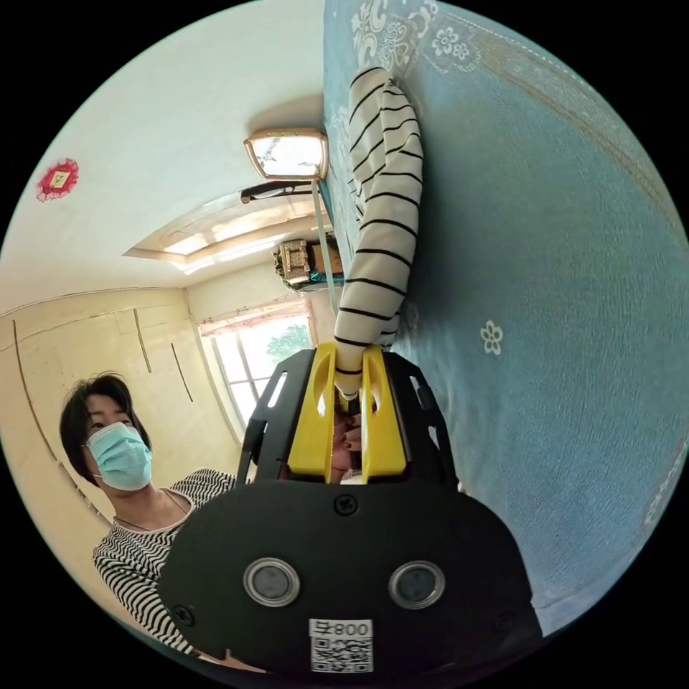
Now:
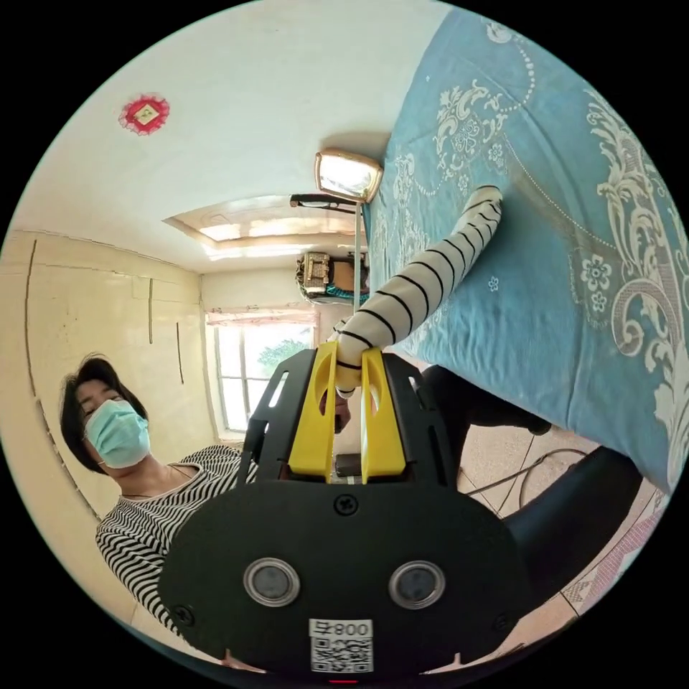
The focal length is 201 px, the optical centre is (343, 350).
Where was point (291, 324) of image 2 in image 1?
[283, 318]
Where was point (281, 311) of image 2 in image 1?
[271, 307]
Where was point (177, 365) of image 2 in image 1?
[182, 384]
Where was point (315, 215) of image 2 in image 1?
[276, 204]
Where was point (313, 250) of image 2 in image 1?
[287, 239]
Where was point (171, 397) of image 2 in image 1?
[184, 416]
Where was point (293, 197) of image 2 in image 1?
[243, 193]
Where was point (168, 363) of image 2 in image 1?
[172, 385]
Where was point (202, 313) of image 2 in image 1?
[195, 327]
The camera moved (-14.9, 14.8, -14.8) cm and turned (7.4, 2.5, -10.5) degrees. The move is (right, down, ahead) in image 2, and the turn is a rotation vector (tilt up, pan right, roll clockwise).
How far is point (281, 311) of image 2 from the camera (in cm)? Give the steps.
In image 1: (271, 307)
Lens distortion: small
Without the rotation = (271, 307) rotated by (-7.4, -2.5, 10.5) degrees = (269, 320)
Shift in x = 269 - 281 = -12 px
Pixels from centre = 269 - 343 = -74 px
Depth = (focal length * move right - pixels from centre * move ahead) / shift = (201 * (-14.9) - (-74) * (-14.8)) / (-12) = (-2994.9 - 1095.2) / (-12) = -4090.1 / (-12) = 340.8 cm
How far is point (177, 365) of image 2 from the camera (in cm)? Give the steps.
In image 1: (182, 384)
Lens distortion: too large to triangulate
Depth by eye ~ 269.7 cm
